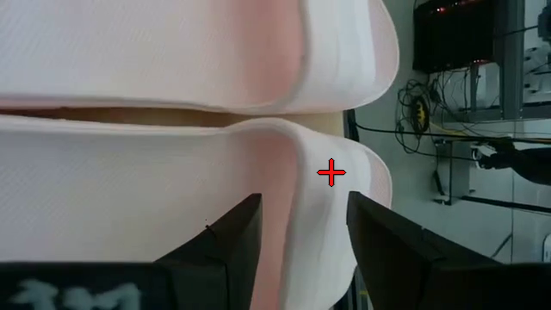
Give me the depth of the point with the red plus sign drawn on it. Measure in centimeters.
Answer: 11.5 cm
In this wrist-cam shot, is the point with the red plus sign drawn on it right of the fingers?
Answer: yes
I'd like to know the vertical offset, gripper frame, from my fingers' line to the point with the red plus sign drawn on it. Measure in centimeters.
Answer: 0.9 cm up
